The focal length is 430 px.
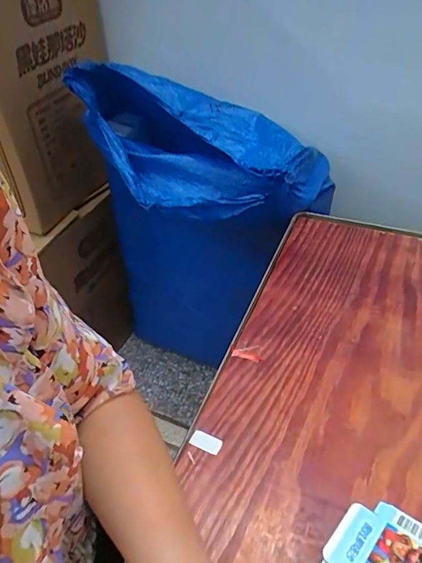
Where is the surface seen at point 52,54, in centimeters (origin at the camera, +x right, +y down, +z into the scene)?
(-31.4, -45.0, 85.5)

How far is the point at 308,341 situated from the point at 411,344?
0.12 meters

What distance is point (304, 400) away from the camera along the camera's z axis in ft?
1.55

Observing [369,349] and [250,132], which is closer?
[369,349]

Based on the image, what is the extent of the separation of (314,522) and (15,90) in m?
0.80

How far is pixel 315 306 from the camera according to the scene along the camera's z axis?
575 millimetres

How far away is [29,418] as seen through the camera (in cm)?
22.7

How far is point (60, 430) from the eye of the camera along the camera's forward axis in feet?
0.77

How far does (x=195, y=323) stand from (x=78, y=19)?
776 mm

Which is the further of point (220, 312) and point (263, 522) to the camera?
point (220, 312)

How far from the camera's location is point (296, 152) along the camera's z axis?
704 millimetres

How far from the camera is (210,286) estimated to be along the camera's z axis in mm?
1100

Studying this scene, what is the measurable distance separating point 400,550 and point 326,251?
0.41 meters

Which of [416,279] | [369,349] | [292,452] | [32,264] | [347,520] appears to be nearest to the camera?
[32,264]

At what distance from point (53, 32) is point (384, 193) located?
2.367ft

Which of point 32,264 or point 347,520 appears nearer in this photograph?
point 32,264

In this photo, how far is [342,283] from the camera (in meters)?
0.61

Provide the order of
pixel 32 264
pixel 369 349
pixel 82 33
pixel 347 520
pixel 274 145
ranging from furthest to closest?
1. pixel 82 33
2. pixel 274 145
3. pixel 369 349
4. pixel 347 520
5. pixel 32 264

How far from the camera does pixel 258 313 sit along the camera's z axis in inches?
22.26

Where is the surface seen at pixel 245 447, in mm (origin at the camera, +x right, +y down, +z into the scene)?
(35, 168, 438)

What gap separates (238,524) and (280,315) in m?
0.26

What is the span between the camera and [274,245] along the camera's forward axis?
33.14 inches

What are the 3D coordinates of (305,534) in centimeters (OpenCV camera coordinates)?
(8.3, 22.1, 37.7)
